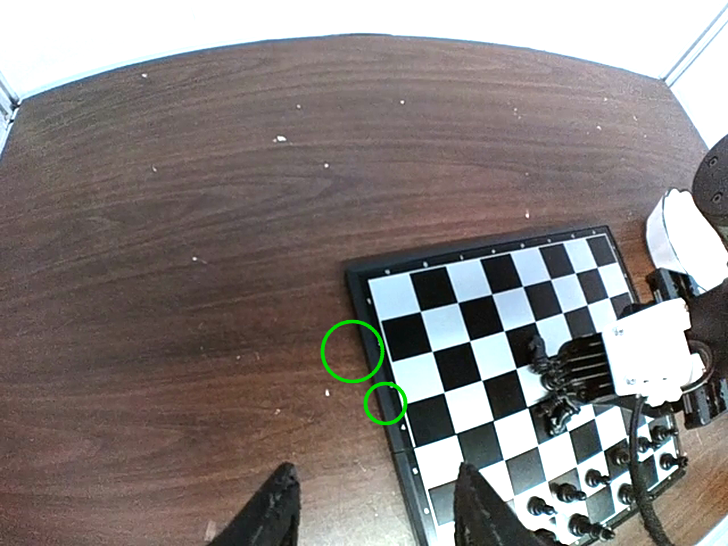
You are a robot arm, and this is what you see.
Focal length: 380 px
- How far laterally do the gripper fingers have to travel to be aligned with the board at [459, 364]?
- right 0.060 m
